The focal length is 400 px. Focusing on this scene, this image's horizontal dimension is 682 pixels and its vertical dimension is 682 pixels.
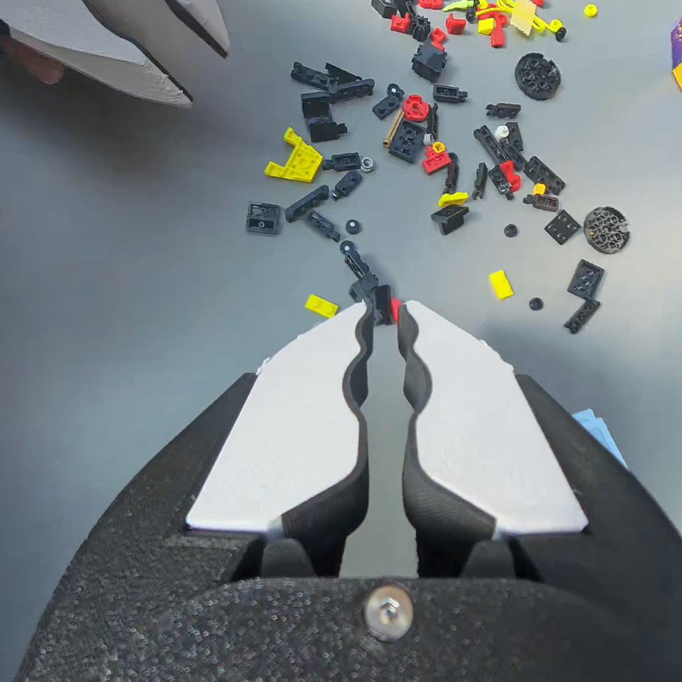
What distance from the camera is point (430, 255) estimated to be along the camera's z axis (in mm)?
229

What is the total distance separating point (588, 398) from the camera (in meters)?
0.222

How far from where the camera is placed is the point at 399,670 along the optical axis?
0.044 metres

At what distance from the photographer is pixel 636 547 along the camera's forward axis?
5.5cm

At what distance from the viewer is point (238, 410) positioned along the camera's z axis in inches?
3.41

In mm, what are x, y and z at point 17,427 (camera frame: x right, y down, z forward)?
(-144, 40, 200)

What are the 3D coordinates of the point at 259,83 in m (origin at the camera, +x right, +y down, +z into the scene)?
(-0.045, -0.149, 0.236)

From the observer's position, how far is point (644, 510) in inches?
2.36

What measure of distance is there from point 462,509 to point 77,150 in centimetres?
25.4

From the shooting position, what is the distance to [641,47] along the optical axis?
0.867ft

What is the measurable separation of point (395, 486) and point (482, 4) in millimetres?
314

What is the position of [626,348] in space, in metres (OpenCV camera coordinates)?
(0.181, 0.005, 0.228)

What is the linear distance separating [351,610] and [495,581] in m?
0.019

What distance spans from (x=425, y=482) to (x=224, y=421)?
1.67 inches

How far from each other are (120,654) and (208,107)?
25.1cm

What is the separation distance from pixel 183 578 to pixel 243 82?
25.5cm

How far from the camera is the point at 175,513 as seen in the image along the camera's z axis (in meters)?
0.068

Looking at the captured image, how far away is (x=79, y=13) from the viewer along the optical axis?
151 millimetres
